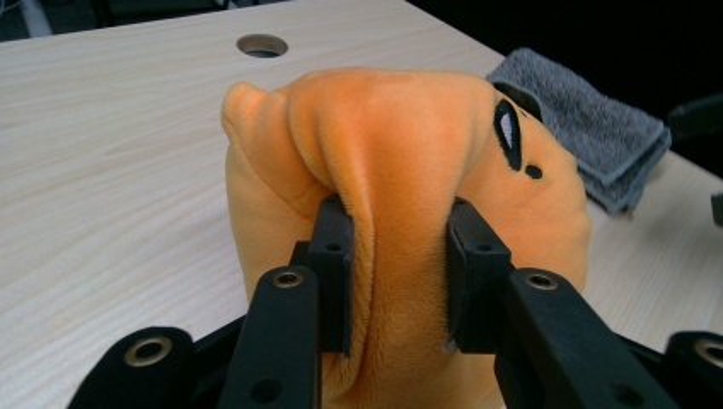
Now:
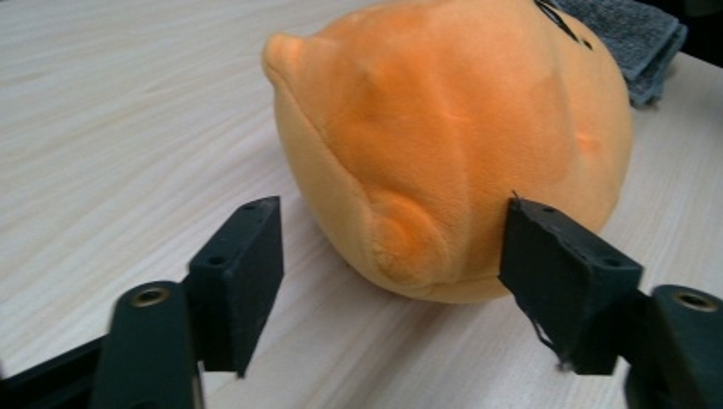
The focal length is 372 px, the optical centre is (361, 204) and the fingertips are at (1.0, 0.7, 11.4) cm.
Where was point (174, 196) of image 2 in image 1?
[99, 275]
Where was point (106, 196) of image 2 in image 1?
[30, 269]
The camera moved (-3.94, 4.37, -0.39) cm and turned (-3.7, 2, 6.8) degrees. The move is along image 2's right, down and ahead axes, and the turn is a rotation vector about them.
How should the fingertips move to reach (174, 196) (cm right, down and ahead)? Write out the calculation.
Match in image 1: (99, 275)
Lens distortion: small
With the camera's turn undone = (99, 275) rotated by (3.7, -2, -6.8) degrees = (92, 283)
Shift in y = 283 - 196 = 87 px
Pixels from centre = 283 - 204 = 79 px
Depth = (focal length * move down - pixels from centre * move ahead) / shift = (372 * 4.37 - 79 * (-0.39)) / 87 = (1625.64 - (-30.81)) / 87 = 1656.45 / 87 = 19.0 cm
Right of the camera = (x - centre x) * depth / focal length = (174 - 361) * 19.0 / 372 = -9.6 cm
Down from the camera = (y - centre y) * depth / focal length = (196 - 204) * 19.0 / 372 = -0.4 cm
From the fingertips = (right, down, depth) - fingertips = (-9.6, -0.4, 19.0) - (1.0, 0.7, 11.4) = (-10.6, -1.1, 7.6) cm
Would the fingertips close on that exact spot? no
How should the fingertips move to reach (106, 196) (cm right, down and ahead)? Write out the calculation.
Match in image 1: (30, 269)
Lens distortion: small
With the camera's turn undone = (30, 269) rotated by (3.7, -2, -6.8) degrees = (19, 286)
Shift in y = 286 - 196 = 90 px
Pixels from centre = 286 - 204 = 82 px
Depth = (focal length * move down - pixels from centre * move ahead) / shift = (372 * 4.37 - 82 * (-0.39)) / 90 = (1625.64 - (-31.98)) / 90 = 1657.62 / 90 = 18.4 cm
Right of the camera ~ -12.8 cm
Down from the camera ~ -0.4 cm
From the fingertips = (right, down, depth) - fingertips = (-12.8, -0.4, 18.4) - (1.0, 0.7, 11.4) = (-13.8, -1.1, 7.0) cm
Would the fingertips close on that exact spot? no
